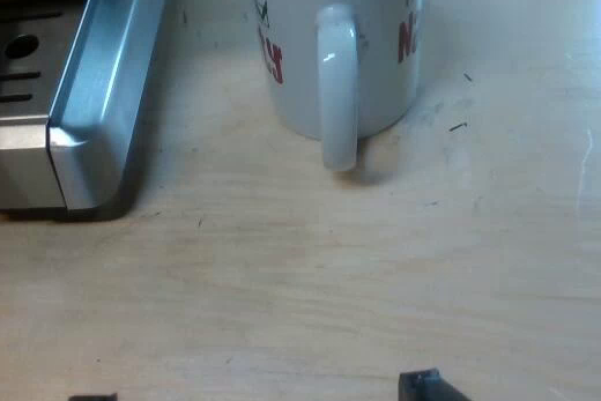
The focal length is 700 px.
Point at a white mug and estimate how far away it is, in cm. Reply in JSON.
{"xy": [341, 61], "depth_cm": 29.1}
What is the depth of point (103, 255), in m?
0.354
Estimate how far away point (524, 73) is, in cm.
37.2
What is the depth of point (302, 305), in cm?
31.7
